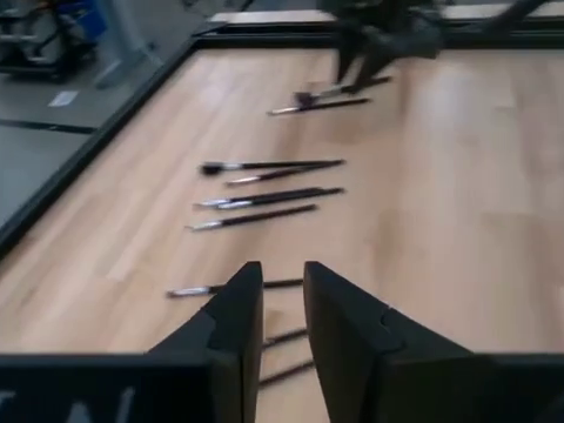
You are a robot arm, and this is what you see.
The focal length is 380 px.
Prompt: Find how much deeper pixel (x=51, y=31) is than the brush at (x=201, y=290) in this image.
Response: Approx. 2.354m

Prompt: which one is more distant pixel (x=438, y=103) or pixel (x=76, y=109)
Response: Pixel (x=76, y=109)

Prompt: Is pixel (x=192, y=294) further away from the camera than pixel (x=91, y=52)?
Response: No

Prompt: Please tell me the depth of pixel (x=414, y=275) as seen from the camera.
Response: Approx. 0.349m

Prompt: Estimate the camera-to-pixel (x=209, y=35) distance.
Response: Approx. 0.750m

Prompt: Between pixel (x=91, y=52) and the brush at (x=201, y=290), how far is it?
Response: Approx. 3.479m

